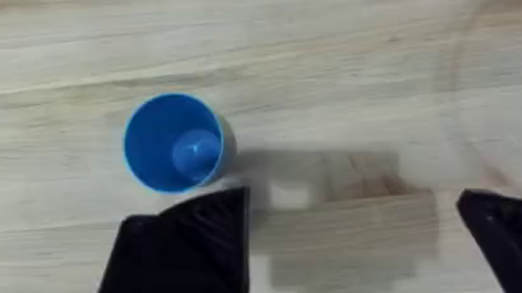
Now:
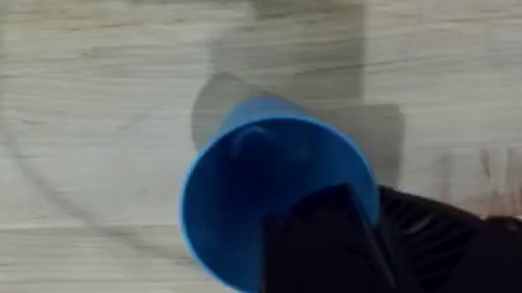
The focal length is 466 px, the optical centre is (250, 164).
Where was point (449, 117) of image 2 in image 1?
[321, 134]
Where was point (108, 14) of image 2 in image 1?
[117, 94]
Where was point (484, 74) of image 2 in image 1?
[336, 107]
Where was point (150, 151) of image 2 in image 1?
hidden
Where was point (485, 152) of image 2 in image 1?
[350, 155]
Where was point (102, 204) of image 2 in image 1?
[110, 206]
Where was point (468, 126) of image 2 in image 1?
[334, 138]
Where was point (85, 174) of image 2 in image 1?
[100, 187]
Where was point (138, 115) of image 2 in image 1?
hidden
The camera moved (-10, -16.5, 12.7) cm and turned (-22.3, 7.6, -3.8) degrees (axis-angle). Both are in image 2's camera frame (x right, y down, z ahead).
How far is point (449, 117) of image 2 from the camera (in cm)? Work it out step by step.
In image 1: (321, 134)
Lens distortion: small
With the camera's turn undone = (321, 134) rotated by (22.3, -7.6, 3.8) degrees = (271, -58)
Shift in x = 271 - 449 = -178 px
Pixels from centre = 271 - 250 = 21 px
Depth = (focal length × move right - pixels from centre × move ahead) / shift = (466 × (-10) - 21 × 12.7) / (-178) = (-4660 - 266.7) / (-178) = -4926.7 / (-178) = 27.7 cm
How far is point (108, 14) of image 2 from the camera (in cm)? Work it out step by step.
In image 1: (117, 94)
Lens distortion: small
With the camera's turn undone = (117, 94) rotated by (22.3, -7.6, 3.8) degrees = (31, -138)
Shift in y = -138 - 14 = -152 px
Pixels from centre = -138 - 164 = -302 px
Depth = (focal length × move down - pixels from centre × move ahead) / shift = (466 × (-16.5) - (-302) × 12.7) / (-152) = (-7689 - (-3835.4)) / (-152) = -3853.6 / (-152) = 25.4 cm
